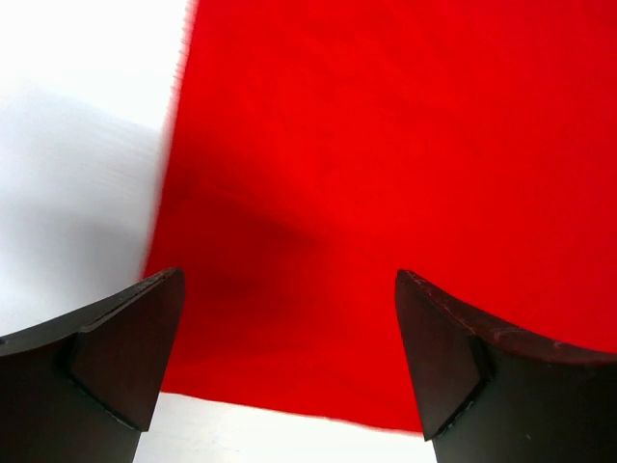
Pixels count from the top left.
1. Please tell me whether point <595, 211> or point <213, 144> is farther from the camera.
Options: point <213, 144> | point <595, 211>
point <595, 211>
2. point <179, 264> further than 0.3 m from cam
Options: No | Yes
No
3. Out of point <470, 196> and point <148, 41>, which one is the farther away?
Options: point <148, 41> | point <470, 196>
point <470, 196>
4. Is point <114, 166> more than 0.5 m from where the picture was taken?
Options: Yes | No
No
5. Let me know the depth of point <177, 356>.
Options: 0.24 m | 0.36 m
0.24 m
